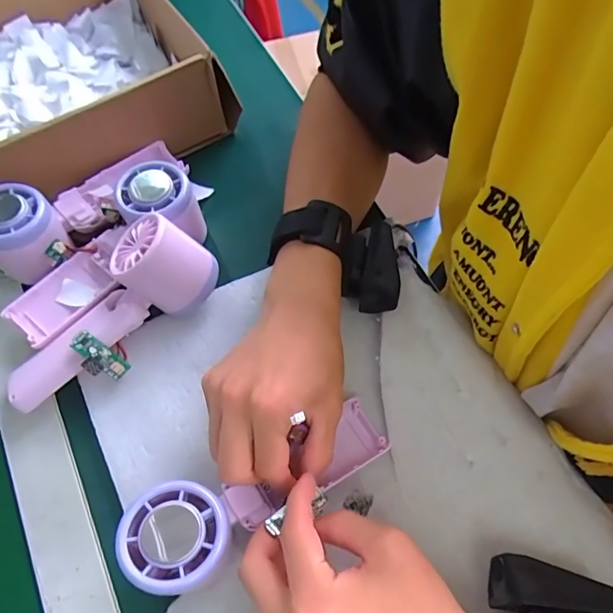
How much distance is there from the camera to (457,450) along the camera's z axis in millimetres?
280

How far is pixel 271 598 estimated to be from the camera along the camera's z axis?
0.654ft

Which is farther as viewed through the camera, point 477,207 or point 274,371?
point 477,207

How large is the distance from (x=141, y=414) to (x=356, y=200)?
0.23 metres

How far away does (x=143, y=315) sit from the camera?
0.34m

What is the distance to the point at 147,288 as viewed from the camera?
0.32m

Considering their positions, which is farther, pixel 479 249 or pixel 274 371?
pixel 479 249

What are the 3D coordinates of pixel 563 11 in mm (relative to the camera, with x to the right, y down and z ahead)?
(113, -126, 210)

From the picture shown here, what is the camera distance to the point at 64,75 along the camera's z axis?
459 millimetres

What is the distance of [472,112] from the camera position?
0.842 ft

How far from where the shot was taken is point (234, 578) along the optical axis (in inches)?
10.22

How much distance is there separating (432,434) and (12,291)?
34.8 cm

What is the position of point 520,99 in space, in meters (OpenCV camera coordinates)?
(0.107, -0.100, 0.232)

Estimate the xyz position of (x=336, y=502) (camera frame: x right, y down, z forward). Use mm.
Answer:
(20, 132, 279)

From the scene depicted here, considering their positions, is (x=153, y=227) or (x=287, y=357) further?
(x=153, y=227)

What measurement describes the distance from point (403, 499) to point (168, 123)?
0.36 metres

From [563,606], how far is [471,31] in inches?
11.84

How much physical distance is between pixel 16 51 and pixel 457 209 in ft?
1.42

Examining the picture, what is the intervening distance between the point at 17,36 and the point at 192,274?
32.1 cm

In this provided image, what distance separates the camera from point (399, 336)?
1.054 feet

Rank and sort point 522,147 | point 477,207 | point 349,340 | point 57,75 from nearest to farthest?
point 522,147 → point 477,207 → point 349,340 → point 57,75

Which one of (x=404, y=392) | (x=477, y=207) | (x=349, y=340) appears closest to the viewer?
(x=477, y=207)

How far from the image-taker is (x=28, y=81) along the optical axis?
1.523 feet
